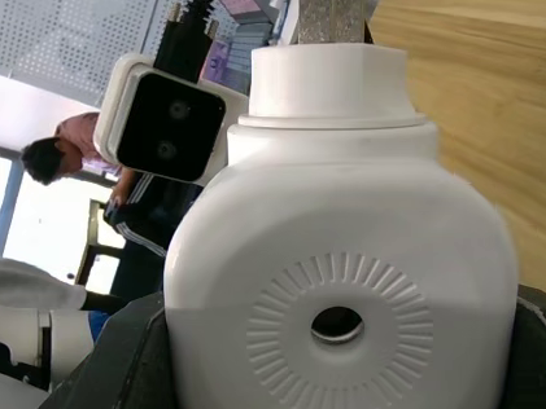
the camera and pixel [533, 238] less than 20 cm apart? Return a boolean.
False

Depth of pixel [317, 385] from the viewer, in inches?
Roughly 3.2 in

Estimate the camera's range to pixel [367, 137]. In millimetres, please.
Roughly 77 mm

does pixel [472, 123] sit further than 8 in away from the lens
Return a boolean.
True

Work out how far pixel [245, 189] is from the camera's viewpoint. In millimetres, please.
Roughly 76 mm

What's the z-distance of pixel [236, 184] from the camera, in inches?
Roughly 3.0 in

